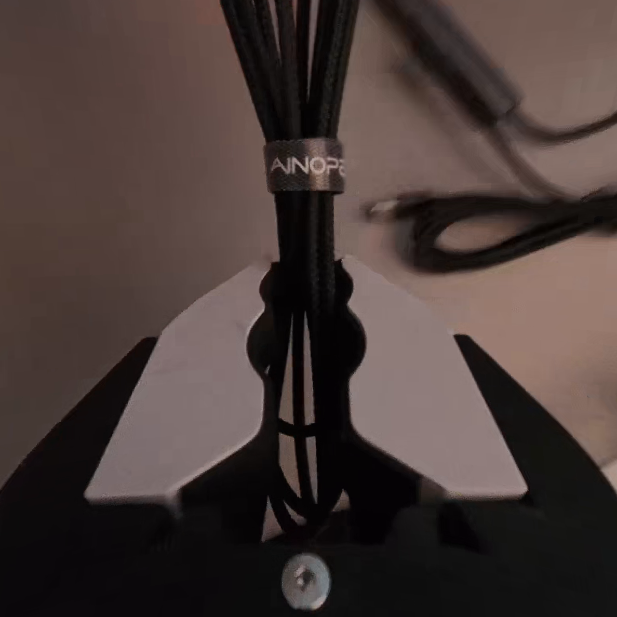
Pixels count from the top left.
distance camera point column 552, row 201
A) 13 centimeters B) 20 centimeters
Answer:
B)
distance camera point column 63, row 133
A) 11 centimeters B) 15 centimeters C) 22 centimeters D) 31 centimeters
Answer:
C)
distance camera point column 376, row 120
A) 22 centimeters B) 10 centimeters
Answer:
A)
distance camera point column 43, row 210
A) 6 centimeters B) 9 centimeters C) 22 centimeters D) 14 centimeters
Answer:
C)
